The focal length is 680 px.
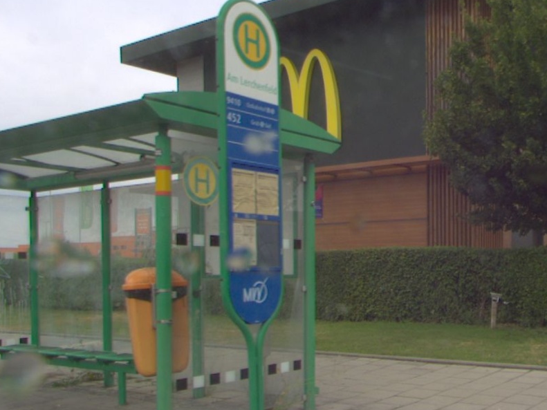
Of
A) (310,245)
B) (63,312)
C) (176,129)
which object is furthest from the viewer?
(63,312)

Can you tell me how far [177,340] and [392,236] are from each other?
15.9 metres

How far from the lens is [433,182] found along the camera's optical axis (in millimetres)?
19388

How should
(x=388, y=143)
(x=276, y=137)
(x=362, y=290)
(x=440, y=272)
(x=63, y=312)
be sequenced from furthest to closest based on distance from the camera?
(x=388, y=143)
(x=63, y=312)
(x=362, y=290)
(x=440, y=272)
(x=276, y=137)

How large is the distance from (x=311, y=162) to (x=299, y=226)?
553mm

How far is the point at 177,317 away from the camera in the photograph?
5055 mm

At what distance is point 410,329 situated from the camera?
11.3m

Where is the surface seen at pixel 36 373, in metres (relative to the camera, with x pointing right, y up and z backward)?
(-2.85, -2.02, -9.05)

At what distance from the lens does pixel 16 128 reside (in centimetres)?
589

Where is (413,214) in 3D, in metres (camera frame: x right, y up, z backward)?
(4.12, -0.23, -19.89)

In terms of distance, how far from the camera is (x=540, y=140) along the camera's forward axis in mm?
10258

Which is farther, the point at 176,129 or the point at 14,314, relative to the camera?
the point at 14,314

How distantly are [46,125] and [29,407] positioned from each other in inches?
115

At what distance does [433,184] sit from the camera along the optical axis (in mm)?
19363

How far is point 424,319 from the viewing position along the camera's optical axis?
1233 cm

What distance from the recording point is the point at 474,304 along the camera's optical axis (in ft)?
39.0

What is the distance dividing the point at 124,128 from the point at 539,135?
7.13m

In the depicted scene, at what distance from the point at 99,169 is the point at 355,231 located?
14.4 metres

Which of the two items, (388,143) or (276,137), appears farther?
(388,143)

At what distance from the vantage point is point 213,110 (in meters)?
5.17

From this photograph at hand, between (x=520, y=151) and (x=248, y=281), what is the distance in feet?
27.5

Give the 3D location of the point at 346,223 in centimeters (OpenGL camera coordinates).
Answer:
(234, -55, -2170)

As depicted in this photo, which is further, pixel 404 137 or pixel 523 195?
pixel 404 137
